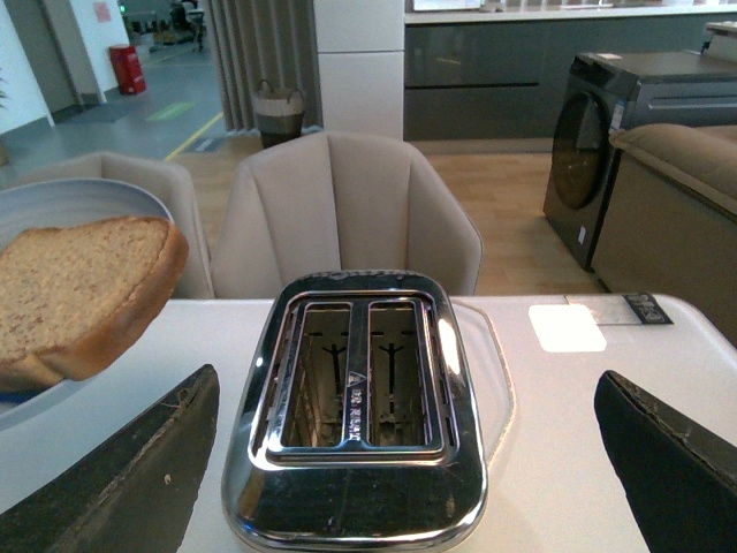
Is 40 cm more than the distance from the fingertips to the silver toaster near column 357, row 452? Yes.
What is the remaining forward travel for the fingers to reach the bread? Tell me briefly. 13.9 cm forward.
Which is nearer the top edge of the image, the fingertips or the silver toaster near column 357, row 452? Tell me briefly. The fingertips are closer to the top edge than the silver toaster near column 357, row 452.
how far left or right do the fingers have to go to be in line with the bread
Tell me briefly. Around 16.6 cm to the left.
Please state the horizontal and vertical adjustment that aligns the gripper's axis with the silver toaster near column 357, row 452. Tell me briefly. Move 1.5 cm to the left and 14.5 cm down.
